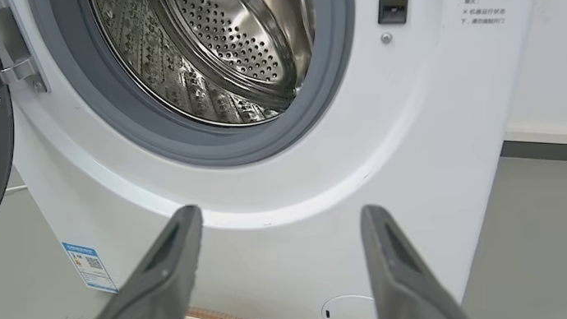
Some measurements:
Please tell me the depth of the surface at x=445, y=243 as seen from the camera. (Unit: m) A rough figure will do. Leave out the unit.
0.42
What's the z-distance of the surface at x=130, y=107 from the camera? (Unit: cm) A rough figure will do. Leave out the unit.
50
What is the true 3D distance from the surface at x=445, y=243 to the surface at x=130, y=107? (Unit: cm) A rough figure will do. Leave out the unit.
39
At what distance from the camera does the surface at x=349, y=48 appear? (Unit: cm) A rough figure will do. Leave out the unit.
37
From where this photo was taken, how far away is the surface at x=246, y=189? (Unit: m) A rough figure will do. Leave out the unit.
0.48
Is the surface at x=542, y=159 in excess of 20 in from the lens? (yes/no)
Yes.
